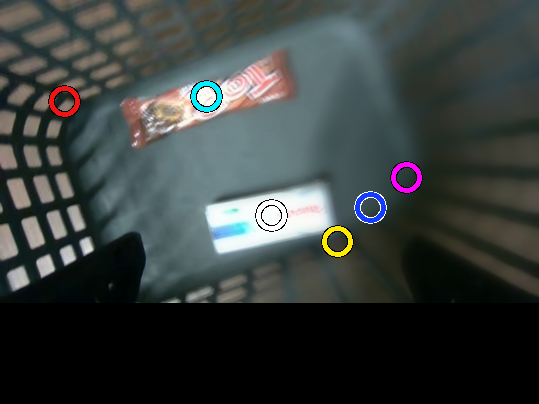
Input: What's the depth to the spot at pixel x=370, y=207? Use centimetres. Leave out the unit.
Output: 30.4
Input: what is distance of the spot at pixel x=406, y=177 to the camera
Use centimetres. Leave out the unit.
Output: 30.3
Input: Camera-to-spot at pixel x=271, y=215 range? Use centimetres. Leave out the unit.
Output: 28.8
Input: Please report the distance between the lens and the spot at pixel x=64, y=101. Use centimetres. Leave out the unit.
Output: 27.0
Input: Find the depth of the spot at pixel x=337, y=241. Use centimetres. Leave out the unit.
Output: 28.5
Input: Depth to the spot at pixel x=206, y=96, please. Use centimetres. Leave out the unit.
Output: 30.9
